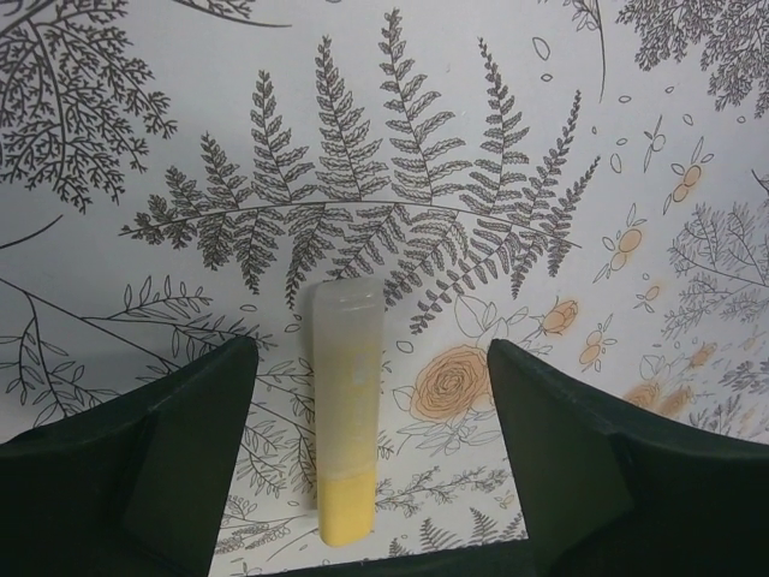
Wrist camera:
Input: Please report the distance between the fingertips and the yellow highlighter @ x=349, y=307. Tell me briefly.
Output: Looks like 16 millimetres.
